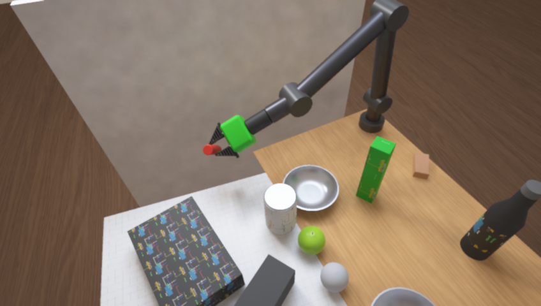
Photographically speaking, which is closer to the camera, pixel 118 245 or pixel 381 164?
pixel 381 164

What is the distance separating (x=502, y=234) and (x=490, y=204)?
134.2 cm

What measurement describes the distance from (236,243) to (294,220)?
146 mm

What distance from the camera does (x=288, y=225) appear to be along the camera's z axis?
70.5 cm

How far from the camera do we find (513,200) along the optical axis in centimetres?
55.7

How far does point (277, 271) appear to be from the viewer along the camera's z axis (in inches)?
23.99

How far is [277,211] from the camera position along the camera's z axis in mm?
655

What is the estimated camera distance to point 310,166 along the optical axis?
2.714 ft

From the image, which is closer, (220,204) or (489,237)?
(489,237)

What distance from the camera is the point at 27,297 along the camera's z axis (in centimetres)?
145.0

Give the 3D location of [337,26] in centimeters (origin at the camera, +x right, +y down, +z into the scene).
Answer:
(19.2, -36.5, 89.8)

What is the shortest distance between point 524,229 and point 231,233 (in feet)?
5.372

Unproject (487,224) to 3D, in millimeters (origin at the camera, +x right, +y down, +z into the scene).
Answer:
(423, 138, 606)

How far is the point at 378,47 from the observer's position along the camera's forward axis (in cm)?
74.8

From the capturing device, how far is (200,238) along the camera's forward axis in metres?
0.669

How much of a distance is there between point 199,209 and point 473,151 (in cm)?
189.9

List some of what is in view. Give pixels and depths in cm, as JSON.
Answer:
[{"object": "cylinder", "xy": [211, 149], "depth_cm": 71.1}, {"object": "ball", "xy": [334, 277], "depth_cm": 60.9}, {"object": "box", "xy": [185, 257], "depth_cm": 64.2}]
